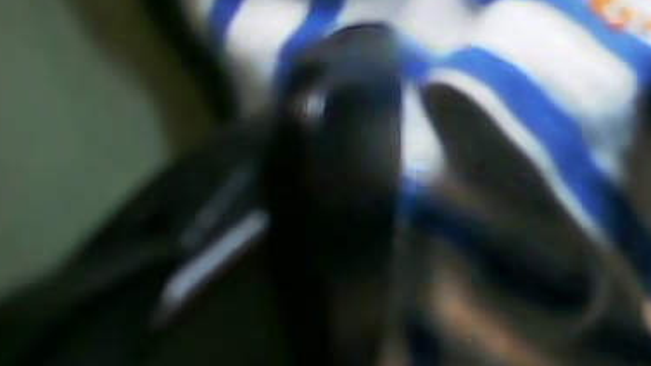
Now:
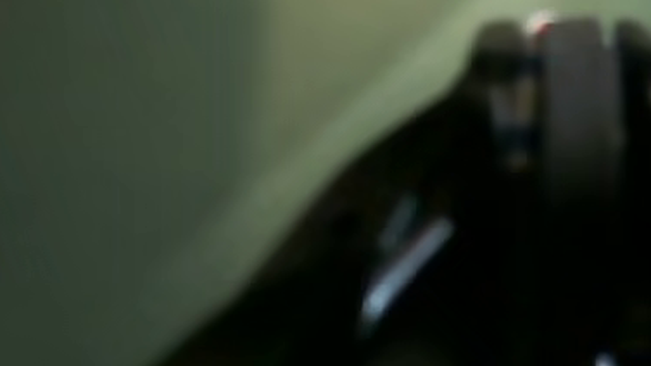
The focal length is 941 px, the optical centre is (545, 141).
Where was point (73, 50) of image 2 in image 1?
out of view
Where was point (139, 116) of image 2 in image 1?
out of view
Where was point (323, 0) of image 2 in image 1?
out of view
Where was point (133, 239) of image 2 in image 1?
out of view
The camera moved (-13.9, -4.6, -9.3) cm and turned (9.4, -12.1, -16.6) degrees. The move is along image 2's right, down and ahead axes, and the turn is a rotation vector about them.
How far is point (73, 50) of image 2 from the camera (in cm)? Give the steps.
Same point in image 1: out of view, so can't triangulate
Depth by eye ≈ 29.2 cm
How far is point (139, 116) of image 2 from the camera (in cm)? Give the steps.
Same point in image 1: out of view, so can't triangulate
Depth by eye ≈ 28.6 cm
